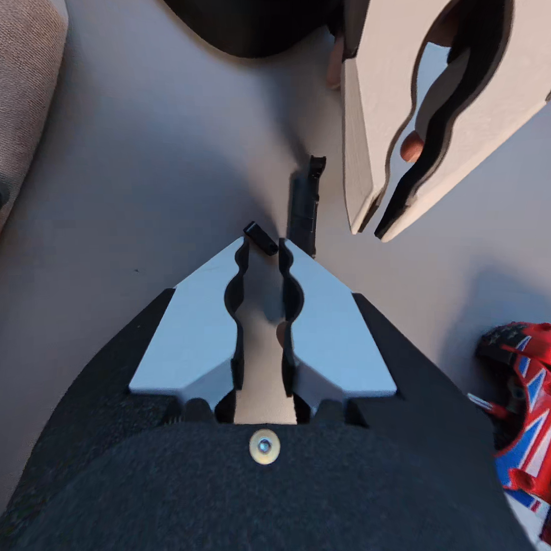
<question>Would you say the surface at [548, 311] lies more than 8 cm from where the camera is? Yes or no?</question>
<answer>yes</answer>
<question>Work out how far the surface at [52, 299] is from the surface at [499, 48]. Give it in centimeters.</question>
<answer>Somewhere around 21.0 cm.</answer>
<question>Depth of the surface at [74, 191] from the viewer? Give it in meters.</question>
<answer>That's 0.135 m.</answer>
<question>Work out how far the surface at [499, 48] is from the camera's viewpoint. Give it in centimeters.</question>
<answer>Somewhere near 7.6 cm.</answer>
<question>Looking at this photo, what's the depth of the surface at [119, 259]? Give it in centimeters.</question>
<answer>It's about 14.1 cm away.</answer>
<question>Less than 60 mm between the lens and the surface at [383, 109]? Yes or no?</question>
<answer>no</answer>
